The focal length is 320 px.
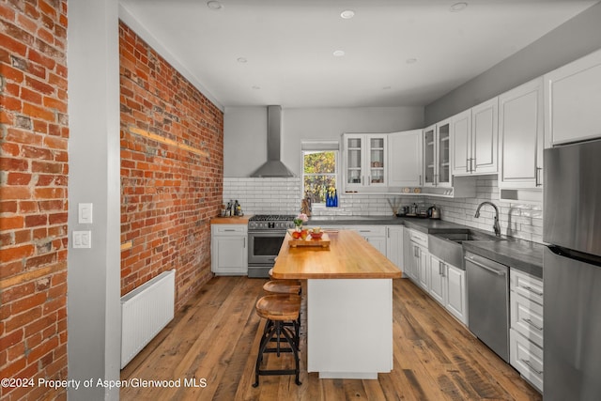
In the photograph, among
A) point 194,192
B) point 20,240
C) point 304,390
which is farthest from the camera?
point 194,192

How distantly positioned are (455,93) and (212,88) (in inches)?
137

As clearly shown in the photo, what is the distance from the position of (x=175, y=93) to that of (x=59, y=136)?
186cm

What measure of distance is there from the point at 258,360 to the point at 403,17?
9.63 feet

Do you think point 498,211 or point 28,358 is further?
point 498,211

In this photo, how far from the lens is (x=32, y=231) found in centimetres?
179

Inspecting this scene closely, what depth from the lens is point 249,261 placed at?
5074 mm

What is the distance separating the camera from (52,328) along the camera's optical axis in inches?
76.4

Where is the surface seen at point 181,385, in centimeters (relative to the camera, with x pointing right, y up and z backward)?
(-86, -134, -235)

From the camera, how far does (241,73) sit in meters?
4.07

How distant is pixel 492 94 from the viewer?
3.75 meters

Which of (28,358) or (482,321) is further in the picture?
(482,321)

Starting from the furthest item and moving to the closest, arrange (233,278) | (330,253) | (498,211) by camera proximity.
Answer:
(233,278) > (498,211) > (330,253)

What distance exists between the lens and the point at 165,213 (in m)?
3.40

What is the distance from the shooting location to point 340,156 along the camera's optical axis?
5.76 m

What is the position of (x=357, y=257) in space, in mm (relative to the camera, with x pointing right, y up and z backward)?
(448, -452, -2562)

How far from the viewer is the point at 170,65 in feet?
11.4

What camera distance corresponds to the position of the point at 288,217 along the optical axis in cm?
525

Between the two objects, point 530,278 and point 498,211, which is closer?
point 530,278

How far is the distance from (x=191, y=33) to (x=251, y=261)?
326 cm

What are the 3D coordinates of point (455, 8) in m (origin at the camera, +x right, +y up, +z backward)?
(1.23, 1.51, -2.57)

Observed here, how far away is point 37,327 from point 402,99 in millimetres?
5164

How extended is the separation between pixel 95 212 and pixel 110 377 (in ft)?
3.46
